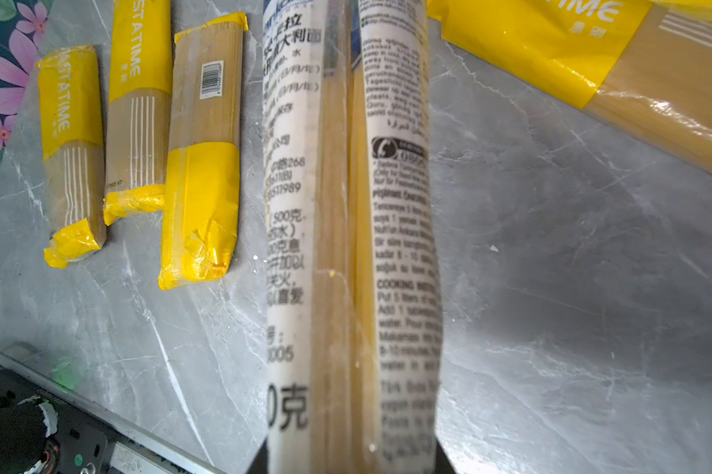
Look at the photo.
To reach the barcode bag located at column 202, row 172, the yellow-ended bag located at column 68, row 70 would have to move horizontally in the image, toward the right.
Sliding the yellow-ended bag located at column 68, row 70 over to the barcode bag located at column 202, row 172 would move it in the image in this vertical direction: down.
